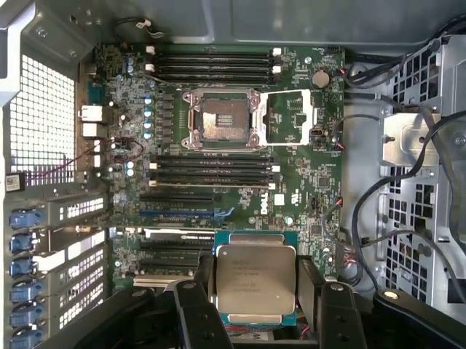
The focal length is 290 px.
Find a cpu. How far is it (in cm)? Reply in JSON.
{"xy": [257, 278], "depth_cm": 15.5}
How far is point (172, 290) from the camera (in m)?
0.113
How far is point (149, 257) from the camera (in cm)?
35.6
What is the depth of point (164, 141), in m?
0.345
